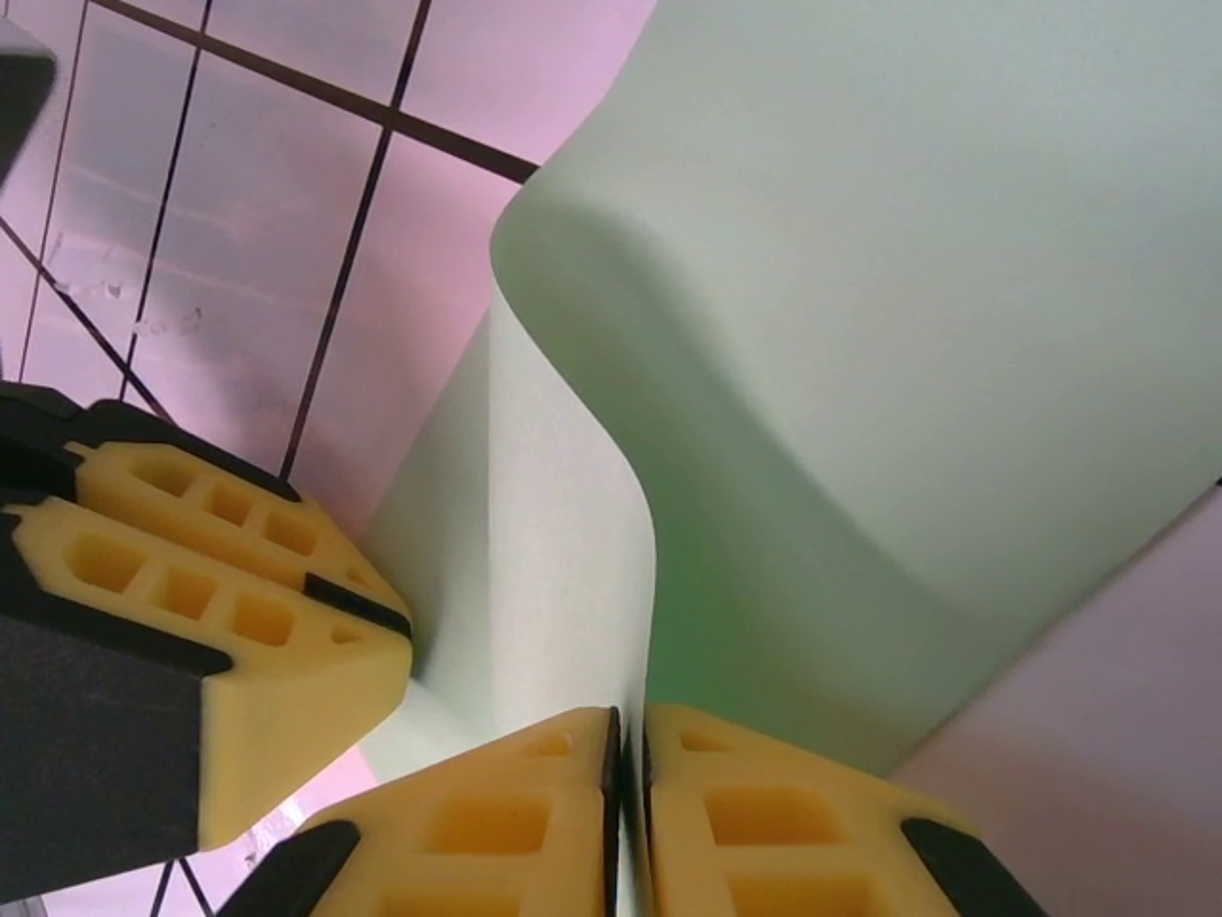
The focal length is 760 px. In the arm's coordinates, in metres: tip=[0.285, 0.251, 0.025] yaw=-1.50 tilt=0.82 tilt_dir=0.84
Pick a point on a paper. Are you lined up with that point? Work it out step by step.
Paper: pixel (917, 287)
Going straight down, the gripper lands at: (699, 717)
Gap right in the picture: about 0.033 m
Gap up in the picture: about 0.055 m
Picture right, in the arm's axes = (cos(yaw), sin(yaw)) = (cos(-1.50), sin(-1.50)) = (0.071, -0.997)
Picture up, in the arm's axes = (-sin(yaw), cos(yaw)) = (0.997, 0.071)
Move = gap right * picture right + gap up * picture up = 0.033 * (0.071, -0.997) + 0.055 * (0.997, 0.071) = (0.057, -0.029) m
Goal = tip + move = (0.285, 0.251) + (0.057, -0.029) = (0.342, 0.222) m
Distance to move = sqrt(0.057^2 + (-0.029)^2) = 0.064 m
Lined up (within 0.02 m)? 0.064 >= 0.02, so no
